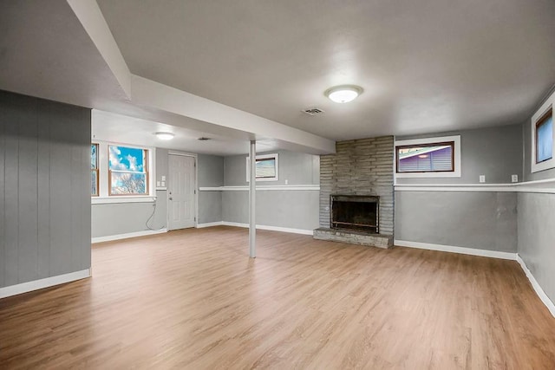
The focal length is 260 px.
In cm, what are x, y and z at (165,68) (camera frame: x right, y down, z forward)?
(-104, -108, 241)

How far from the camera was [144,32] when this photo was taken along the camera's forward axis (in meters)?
1.84

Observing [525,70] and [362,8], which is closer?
[362,8]

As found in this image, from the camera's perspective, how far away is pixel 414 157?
5340 millimetres

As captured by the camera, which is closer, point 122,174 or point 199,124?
point 199,124

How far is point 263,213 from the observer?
7.73m

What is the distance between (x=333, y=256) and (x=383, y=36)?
139 inches

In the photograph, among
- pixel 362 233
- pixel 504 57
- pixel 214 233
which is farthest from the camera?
pixel 214 233

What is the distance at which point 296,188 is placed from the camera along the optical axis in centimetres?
704

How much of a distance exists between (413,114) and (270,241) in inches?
149

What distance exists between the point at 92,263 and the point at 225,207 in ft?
15.6

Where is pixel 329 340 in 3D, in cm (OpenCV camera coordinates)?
(41, 123, 206)

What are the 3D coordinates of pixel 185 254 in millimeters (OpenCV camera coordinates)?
(-1681, 1263, 4734)

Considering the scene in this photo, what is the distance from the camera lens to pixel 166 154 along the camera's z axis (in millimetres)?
7172

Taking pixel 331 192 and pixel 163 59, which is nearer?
pixel 163 59

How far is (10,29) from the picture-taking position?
142 centimetres

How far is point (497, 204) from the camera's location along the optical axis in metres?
4.50

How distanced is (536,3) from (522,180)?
151 inches

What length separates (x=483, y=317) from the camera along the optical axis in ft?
7.98

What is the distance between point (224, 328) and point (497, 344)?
2.17 m

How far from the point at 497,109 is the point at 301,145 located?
2.95m

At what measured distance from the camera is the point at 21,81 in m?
2.19

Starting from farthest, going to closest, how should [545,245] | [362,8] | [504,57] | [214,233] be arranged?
1. [214,233]
2. [545,245]
3. [504,57]
4. [362,8]
